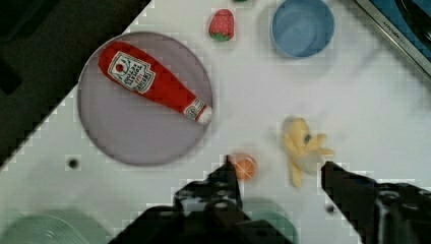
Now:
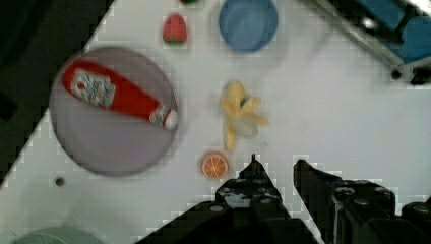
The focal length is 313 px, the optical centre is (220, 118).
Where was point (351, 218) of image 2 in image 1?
on the gripper
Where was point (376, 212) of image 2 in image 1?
on the gripper
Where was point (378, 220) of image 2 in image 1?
on the gripper
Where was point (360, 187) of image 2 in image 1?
on the gripper
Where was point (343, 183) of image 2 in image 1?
on the gripper
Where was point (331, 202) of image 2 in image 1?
on the gripper
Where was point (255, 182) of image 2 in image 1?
on the gripper
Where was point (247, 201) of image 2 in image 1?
on the gripper
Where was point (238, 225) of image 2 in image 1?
on the gripper
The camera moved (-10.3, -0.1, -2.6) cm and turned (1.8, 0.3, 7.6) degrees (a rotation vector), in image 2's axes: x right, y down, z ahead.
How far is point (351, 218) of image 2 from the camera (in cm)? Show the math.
Match in image 1: it moves with the camera, so can't triangulate
Depth: about 11.7 cm
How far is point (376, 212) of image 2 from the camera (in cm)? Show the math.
Match in image 1: it moves with the camera, so can't triangulate
Depth: about 10.6 cm
